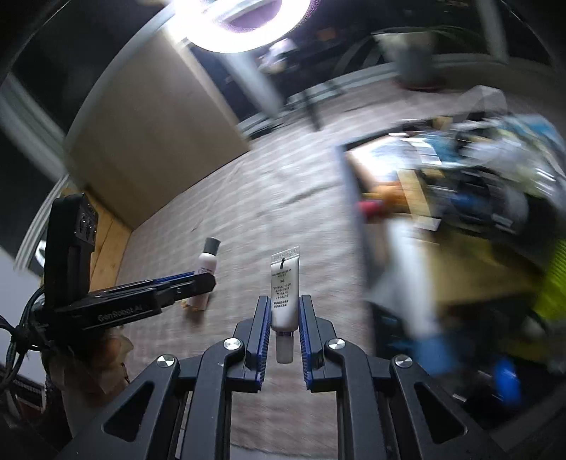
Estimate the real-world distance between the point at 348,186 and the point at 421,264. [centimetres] ~12.7 centimetres
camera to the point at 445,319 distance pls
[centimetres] I'd estimate 11.4 centimetres.
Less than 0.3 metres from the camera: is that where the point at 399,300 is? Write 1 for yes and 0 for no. 1
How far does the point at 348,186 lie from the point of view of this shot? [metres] That's 0.234 metres.
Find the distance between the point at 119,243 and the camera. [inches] I'd say 24.6 inches.
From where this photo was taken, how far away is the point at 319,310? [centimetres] I'd say 22.8 centimetres.
